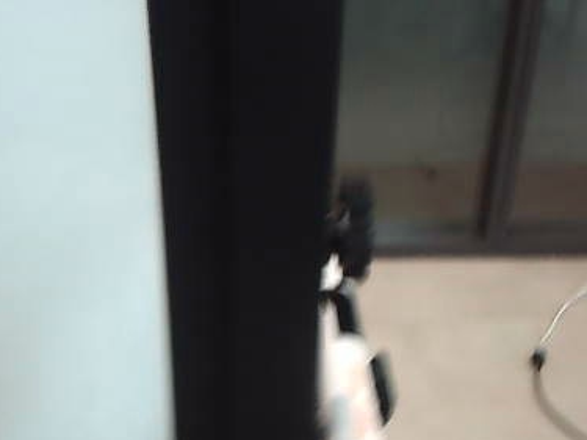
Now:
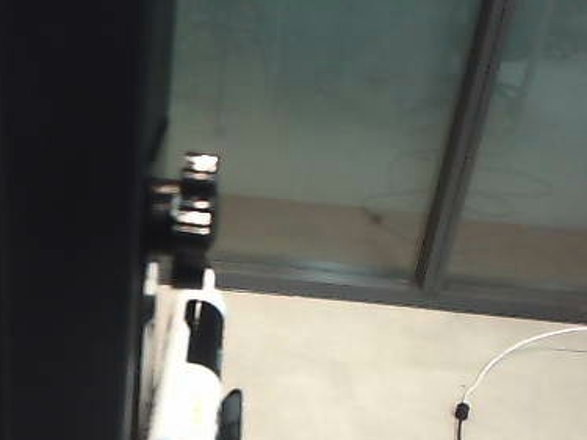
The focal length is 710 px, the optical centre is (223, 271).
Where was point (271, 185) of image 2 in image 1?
hidden
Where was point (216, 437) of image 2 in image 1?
[374, 391]
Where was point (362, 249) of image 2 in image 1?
[419, 206]
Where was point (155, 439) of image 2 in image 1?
[327, 400]
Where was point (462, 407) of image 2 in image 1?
[538, 356]
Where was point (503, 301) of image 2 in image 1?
[569, 244]
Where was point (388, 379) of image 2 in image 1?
[459, 333]
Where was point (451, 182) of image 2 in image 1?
[505, 129]
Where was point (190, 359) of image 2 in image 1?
[338, 331]
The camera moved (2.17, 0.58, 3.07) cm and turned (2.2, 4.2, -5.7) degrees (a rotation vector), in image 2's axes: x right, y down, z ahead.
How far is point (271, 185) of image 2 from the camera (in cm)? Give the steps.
In image 1: hidden, so can't triangulate
Estimated depth ≈ 173.3 cm
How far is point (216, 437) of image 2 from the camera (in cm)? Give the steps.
In image 1: (374, 391)
Lens distortion: small
Without the rotation = (374, 391) rotated by (-2.2, -4.2, 5.7) degrees = (307, 429)
Shift in x = 307 − 216 = 91 px
Pixels from centre = 307 − 223 = 84 px
Depth = (focal length × move right − pixels from centre × move ahead) / shift = (710 × 2.17 − 84 × 3.07) / 91 = (1540.7 − 257.88) / 91 = 1282.82 / 91 = 14.1 cm
